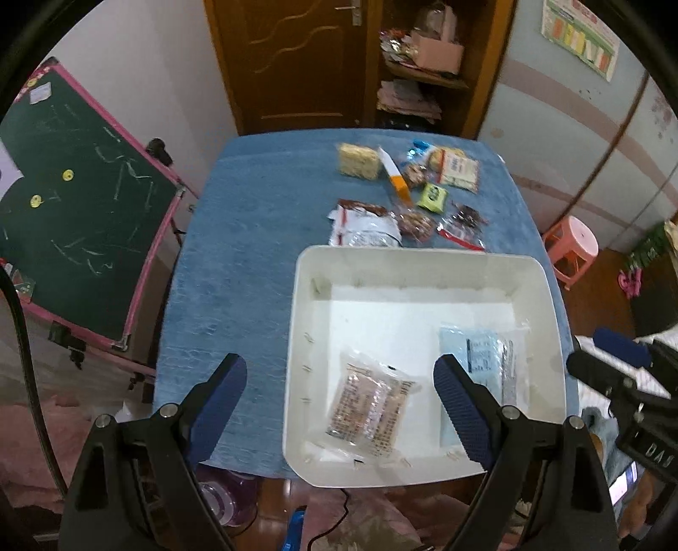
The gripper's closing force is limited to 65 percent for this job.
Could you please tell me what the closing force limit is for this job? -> The closing force limit is 65 percent.
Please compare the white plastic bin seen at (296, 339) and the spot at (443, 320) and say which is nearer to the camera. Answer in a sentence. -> Between the white plastic bin seen at (296, 339) and the spot at (443, 320), the one closer to the camera is the white plastic bin seen at (296, 339).
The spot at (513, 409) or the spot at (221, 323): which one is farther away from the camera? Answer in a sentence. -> Between the spot at (513, 409) and the spot at (221, 323), the more distant from the lens is the spot at (221, 323).
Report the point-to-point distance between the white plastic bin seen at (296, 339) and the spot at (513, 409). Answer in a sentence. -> The distance of the white plastic bin seen at (296, 339) from the spot at (513, 409) is about 21.3 centimeters.
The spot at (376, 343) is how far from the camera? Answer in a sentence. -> Relative to the camera, the spot at (376, 343) sits at a depth of 32.0 centimeters.
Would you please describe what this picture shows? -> A robotic gripper is positioned over a blue-covered table holding a white plastic bin with packets inside and more packaged items behind it, with a green chalkboard to the left and a wooden door in the background.
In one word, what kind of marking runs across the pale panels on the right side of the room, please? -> Stripes
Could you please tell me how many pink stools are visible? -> There is one pink stool.
